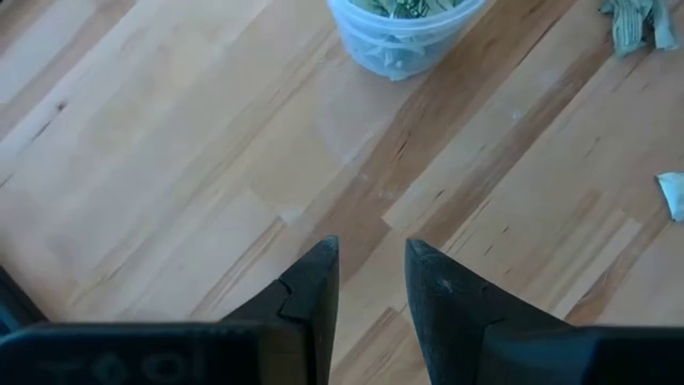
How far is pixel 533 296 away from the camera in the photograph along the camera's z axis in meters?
0.228

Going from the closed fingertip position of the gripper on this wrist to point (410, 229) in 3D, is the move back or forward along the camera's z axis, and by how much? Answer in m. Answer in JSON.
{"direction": "forward", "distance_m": 0.131}

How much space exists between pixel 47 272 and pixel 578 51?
1.390 feet

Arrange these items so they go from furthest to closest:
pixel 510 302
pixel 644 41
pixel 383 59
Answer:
pixel 644 41
pixel 383 59
pixel 510 302

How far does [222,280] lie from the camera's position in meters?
0.246

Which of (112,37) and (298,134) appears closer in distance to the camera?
(298,134)

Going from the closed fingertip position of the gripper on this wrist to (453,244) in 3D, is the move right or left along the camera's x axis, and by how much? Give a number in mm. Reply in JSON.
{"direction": "right", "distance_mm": 65}

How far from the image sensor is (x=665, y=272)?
22.4 centimetres

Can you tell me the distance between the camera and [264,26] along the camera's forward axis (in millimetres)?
270

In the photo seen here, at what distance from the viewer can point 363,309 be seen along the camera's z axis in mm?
235

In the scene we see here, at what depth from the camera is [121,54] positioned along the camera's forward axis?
0.906ft

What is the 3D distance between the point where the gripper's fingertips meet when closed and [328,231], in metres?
0.137

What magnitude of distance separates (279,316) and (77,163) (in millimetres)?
288

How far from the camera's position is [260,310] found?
2.46 inches

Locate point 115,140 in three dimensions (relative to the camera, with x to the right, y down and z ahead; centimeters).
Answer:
(-17.7, -4.3, 26.6)

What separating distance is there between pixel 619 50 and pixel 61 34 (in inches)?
16.97

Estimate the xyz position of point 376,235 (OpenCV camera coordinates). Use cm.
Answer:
(2.3, 2.8, 24.2)

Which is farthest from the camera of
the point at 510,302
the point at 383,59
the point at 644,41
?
the point at 644,41

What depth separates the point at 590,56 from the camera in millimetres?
246

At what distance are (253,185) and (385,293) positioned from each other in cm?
12.1

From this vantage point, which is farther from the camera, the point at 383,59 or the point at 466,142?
the point at 466,142

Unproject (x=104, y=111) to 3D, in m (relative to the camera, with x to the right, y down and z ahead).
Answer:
(-0.189, -0.066, 0.270)

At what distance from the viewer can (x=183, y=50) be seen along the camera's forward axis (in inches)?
10.72

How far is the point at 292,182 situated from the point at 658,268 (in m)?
0.252

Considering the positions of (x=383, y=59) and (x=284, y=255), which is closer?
(x=383, y=59)

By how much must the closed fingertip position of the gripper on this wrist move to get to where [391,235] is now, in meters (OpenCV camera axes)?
(0.023, 0.009, 0.131)

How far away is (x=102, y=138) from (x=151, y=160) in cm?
4.6
